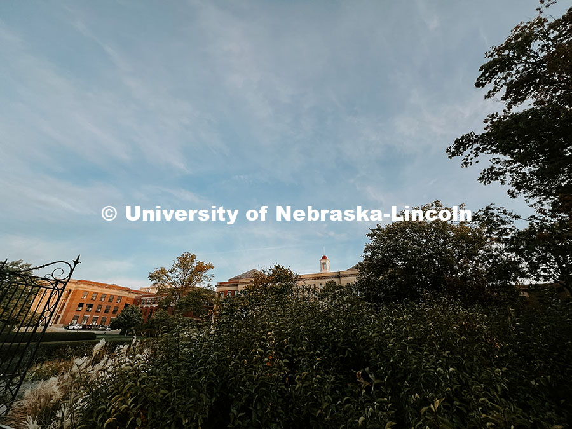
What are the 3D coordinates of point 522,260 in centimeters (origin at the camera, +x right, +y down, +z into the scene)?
(993, 192, 1098)

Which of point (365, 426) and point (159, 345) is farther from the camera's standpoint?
point (159, 345)

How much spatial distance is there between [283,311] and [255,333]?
180 cm

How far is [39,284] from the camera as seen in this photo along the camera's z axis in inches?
212

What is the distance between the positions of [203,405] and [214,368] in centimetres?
76

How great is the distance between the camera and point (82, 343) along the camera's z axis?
16.2m

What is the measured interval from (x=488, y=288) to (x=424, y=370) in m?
15.7

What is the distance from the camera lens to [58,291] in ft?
16.9

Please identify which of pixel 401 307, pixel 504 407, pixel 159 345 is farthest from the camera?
pixel 401 307

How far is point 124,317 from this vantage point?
1176 inches

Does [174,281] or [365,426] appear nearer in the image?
[365,426]

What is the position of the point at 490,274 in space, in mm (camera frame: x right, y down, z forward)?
(11362, 3357, 14523)

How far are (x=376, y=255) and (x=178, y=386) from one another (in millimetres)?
16523

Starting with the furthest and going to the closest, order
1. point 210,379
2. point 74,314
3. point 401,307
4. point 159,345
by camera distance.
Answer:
point 74,314, point 401,307, point 159,345, point 210,379

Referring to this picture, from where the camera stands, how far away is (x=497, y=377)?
3.30 metres

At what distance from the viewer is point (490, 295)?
15352 mm

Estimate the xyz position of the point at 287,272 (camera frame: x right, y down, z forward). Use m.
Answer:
(0.16, 6.07, 27.11)

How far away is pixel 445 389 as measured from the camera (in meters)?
3.09

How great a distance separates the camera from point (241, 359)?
4.52 m

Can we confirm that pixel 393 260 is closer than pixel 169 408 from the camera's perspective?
No

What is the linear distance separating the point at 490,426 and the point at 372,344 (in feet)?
7.48

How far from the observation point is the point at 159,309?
33.9 metres

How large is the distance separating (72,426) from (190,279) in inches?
1242
